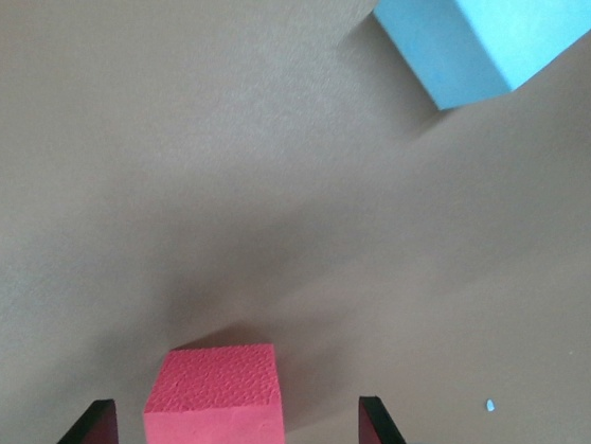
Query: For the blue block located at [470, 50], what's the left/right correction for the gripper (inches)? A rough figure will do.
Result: Right by 3 inches
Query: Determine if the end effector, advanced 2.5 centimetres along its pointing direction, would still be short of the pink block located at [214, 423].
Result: No
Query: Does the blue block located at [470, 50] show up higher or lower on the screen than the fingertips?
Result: Higher
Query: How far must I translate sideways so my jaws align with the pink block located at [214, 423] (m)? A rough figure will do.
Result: Left by 0.01 metres
